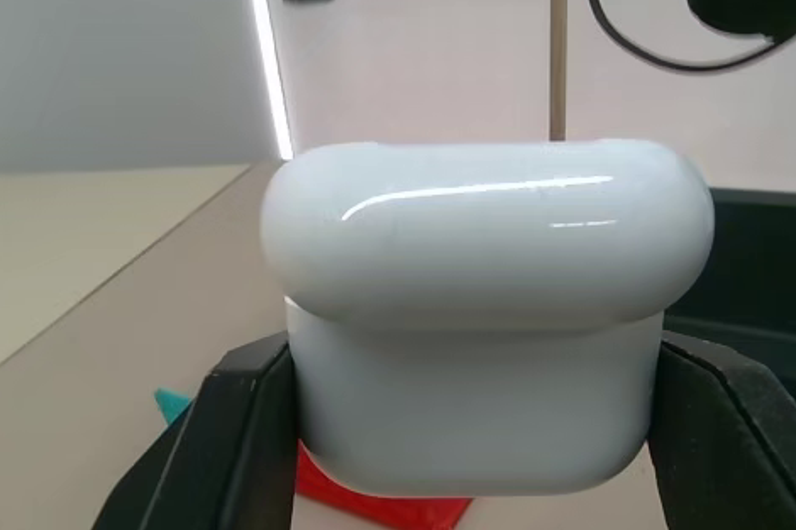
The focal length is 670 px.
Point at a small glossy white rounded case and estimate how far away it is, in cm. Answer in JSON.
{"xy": [478, 290], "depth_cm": 7.4}
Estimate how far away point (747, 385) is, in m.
0.077
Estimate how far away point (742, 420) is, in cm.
7.1
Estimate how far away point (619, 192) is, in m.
0.072
